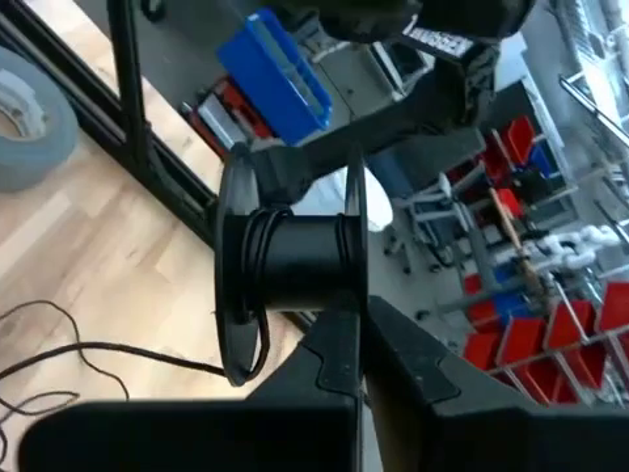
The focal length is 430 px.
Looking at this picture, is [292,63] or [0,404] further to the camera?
[292,63]

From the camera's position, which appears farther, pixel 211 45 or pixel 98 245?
pixel 211 45

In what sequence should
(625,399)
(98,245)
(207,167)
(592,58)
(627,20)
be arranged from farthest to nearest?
(592,58) → (627,20) → (625,399) → (207,167) → (98,245)

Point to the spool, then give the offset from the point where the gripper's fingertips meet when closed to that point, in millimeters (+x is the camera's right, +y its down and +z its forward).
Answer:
[291, 256], offset (-19, -13, 14)

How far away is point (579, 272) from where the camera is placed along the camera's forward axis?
3.20 m

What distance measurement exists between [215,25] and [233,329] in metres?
3.05

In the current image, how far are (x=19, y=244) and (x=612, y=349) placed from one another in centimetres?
322.1

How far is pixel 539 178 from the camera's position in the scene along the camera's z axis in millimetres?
4179

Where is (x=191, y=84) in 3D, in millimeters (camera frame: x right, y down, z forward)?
(-644, -796, 2234)

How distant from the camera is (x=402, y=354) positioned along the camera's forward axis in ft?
0.24

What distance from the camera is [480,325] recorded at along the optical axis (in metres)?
3.31

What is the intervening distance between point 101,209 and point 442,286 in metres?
4.18

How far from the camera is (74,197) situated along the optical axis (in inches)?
18.05

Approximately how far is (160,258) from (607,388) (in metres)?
3.60

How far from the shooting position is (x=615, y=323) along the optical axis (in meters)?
2.58

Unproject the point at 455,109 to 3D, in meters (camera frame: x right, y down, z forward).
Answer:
(0.163, -0.147, 0.488)

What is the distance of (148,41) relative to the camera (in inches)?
82.05

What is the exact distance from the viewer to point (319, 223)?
12.8cm
